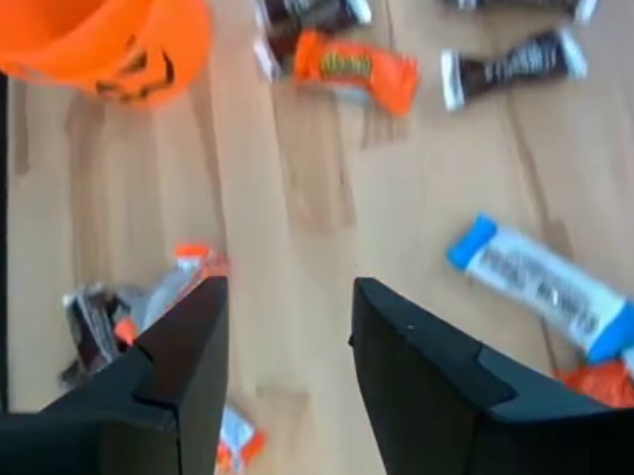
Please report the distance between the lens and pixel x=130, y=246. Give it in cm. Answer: around 36.2cm
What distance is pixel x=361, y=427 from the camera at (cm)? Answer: around 30.8cm
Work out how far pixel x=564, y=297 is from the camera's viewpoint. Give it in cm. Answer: around 27.7cm
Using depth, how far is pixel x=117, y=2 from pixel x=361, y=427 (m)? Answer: around 0.270m
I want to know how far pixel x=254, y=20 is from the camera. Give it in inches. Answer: around 14.6in
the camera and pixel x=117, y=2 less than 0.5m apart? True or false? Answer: true
